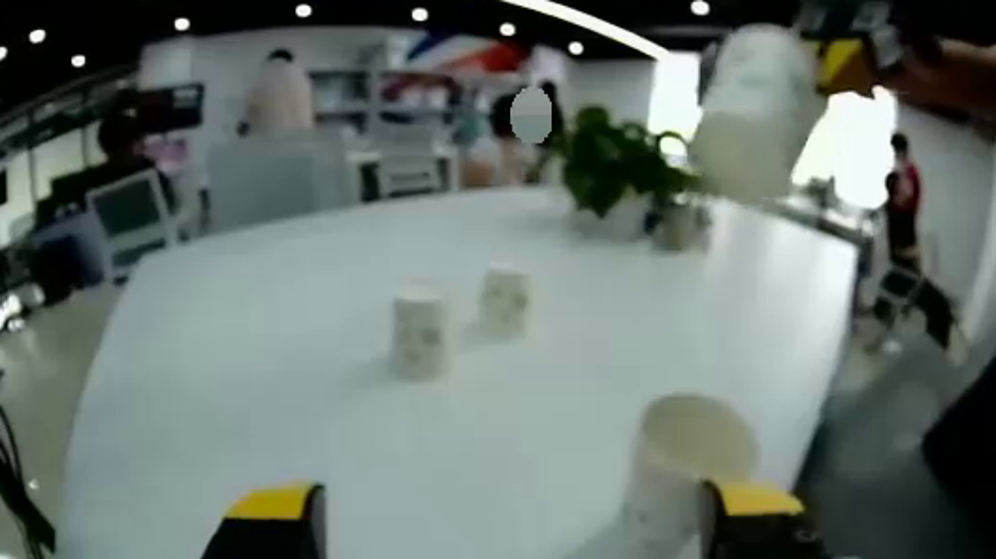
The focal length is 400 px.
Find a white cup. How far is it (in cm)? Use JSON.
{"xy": [420, 315], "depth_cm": 36.9}
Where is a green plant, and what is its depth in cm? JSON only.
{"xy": [614, 162], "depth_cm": 78.4}
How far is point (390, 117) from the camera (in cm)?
461.7
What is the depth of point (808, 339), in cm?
50.0
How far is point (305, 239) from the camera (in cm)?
81.8
